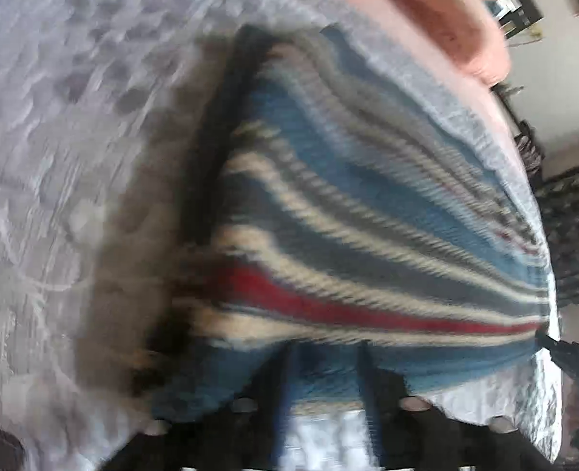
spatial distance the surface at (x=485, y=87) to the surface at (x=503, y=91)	0.985 metres.
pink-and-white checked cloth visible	No.
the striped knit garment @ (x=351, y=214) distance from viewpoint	0.135 metres.
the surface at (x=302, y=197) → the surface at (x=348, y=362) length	0.070 metres.
